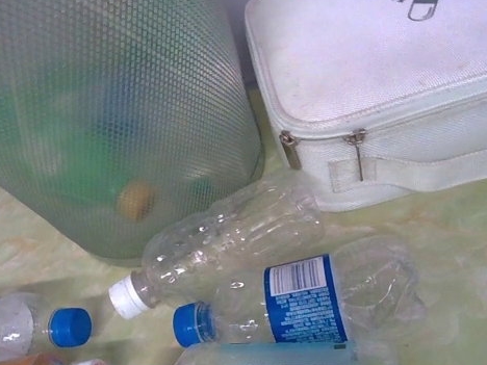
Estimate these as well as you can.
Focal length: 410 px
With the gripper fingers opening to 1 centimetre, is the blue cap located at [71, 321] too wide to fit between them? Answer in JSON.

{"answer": true}

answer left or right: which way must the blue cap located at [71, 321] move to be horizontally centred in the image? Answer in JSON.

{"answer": "right"}

